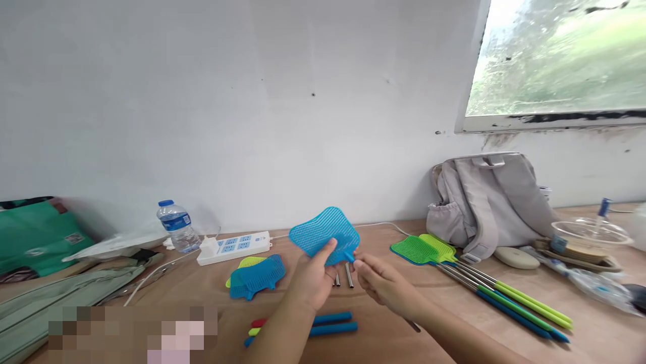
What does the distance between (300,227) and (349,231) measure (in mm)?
85

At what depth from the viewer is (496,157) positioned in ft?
1.609

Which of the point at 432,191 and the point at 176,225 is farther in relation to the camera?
the point at 432,191

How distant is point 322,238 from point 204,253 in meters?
0.431

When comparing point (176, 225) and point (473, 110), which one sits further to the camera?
point (473, 110)

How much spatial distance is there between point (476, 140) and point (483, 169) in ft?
0.512

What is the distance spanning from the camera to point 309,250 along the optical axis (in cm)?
25.0

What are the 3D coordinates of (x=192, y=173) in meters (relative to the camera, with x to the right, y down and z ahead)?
(-0.475, -0.047, 0.565)

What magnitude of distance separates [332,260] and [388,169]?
1.512ft

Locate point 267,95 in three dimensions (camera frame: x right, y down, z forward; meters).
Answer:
(-0.171, -0.331, 0.457)

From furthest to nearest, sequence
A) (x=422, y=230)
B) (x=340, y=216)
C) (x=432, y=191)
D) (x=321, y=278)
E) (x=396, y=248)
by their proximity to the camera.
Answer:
(x=432, y=191) → (x=422, y=230) → (x=396, y=248) → (x=340, y=216) → (x=321, y=278)

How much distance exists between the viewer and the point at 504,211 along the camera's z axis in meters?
0.489

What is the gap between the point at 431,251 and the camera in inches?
17.85

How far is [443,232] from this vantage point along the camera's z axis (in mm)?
485

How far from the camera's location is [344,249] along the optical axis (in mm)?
265

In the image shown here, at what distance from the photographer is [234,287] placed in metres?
0.386

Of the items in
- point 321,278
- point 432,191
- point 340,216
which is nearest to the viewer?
point 321,278

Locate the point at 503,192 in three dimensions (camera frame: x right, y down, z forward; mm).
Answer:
(547, 35, 502)

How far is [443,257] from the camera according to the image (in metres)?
0.438

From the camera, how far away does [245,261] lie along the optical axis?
1.539ft

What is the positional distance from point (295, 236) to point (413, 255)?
15.21 inches

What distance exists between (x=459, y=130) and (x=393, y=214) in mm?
473

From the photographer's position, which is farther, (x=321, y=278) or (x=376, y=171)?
(x=376, y=171)
